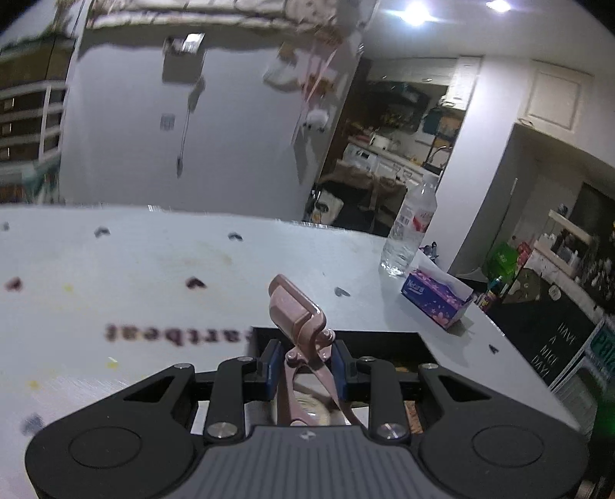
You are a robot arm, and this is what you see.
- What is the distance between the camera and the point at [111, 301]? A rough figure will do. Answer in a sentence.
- It's roughly 296 mm from the lens.
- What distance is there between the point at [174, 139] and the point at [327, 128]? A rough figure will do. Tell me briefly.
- About 609 mm, straight-line.
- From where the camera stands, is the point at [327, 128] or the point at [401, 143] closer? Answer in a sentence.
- It's the point at [327, 128].
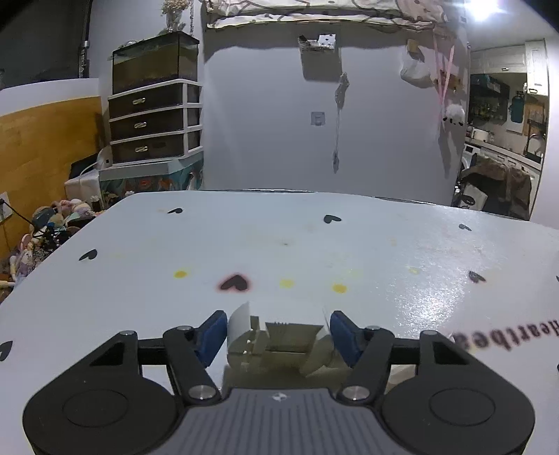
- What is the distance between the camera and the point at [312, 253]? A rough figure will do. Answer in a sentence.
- It's roughly 296 mm from the lens.
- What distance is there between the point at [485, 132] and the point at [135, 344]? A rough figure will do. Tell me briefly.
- About 3045 mm, straight-line.
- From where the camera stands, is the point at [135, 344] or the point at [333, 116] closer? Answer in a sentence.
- It's the point at [135, 344].
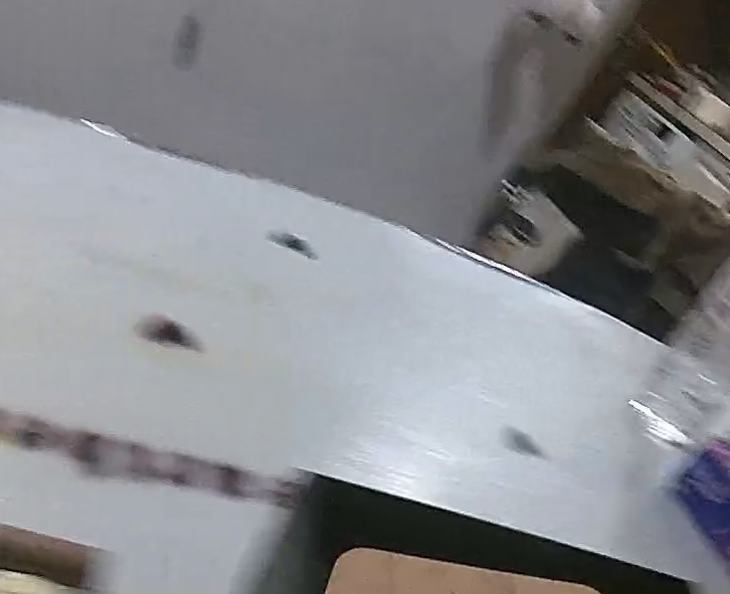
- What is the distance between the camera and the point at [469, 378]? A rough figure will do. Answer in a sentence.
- It's roughly 499 mm from the lens.
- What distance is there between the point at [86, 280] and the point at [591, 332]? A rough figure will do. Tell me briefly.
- About 453 mm, straight-line.
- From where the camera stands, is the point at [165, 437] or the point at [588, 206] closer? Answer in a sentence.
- It's the point at [165, 437].
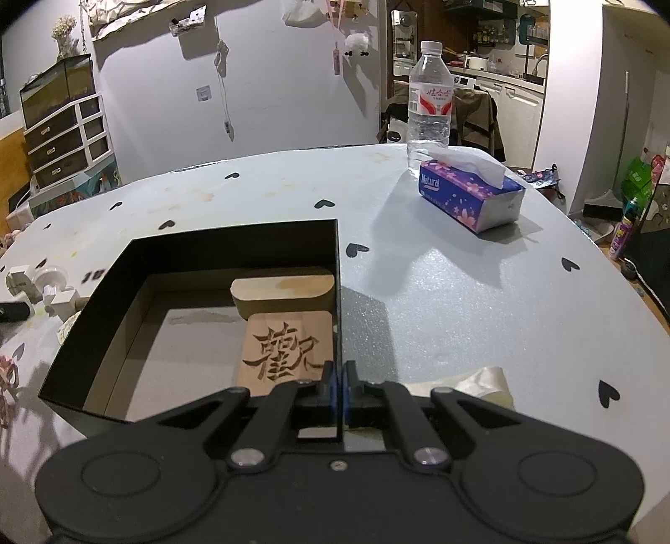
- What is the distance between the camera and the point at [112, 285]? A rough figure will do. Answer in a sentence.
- It's roughly 210 mm from the lens.
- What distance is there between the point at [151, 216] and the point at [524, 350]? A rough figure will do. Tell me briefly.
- About 525 mm, straight-line.
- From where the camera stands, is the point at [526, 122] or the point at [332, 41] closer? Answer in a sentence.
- It's the point at [332, 41].
